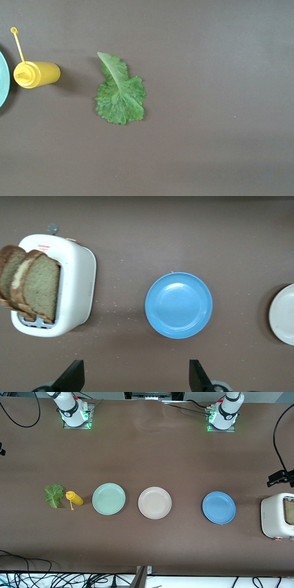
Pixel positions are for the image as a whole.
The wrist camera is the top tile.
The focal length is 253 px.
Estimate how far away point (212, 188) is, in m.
0.615
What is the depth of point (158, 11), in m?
0.545
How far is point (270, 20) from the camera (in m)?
0.541
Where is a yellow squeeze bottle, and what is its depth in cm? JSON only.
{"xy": [38, 74], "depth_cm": 44.4}
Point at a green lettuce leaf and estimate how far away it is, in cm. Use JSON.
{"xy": [120, 89], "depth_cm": 55.5}
